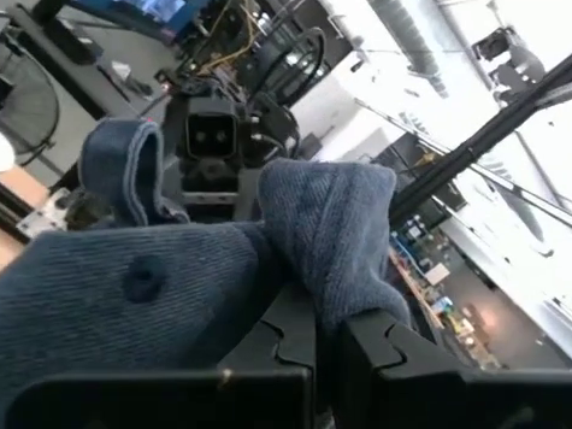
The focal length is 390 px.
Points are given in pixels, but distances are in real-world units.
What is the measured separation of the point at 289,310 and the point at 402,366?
27 mm

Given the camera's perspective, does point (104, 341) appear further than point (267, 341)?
Yes

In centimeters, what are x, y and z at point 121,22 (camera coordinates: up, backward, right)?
(58.3, -116.7, -50.1)

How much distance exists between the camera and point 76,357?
0.315ft

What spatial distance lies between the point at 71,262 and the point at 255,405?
0.268 feet

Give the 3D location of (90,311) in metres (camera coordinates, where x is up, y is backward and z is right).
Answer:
(-0.025, -0.097, -0.050)

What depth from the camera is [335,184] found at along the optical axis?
100mm

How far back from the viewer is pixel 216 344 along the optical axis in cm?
10.5

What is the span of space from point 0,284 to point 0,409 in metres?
0.030

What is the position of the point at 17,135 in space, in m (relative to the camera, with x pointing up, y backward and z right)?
(0.389, -1.875, -1.324)

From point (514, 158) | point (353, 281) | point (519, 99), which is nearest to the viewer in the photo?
point (353, 281)

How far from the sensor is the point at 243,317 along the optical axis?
0.353 feet

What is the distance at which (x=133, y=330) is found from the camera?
0.099m

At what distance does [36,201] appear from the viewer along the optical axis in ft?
2.495

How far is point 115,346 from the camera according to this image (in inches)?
3.84

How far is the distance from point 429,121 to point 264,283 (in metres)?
5.173

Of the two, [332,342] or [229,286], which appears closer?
[332,342]

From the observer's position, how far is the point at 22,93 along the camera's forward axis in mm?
1794

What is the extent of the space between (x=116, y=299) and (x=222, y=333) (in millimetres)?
29

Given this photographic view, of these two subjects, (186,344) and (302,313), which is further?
(186,344)

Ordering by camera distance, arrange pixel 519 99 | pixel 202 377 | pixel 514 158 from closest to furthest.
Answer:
pixel 202 377 < pixel 519 99 < pixel 514 158

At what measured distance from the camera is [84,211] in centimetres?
66.7

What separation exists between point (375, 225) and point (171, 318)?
0.190 ft
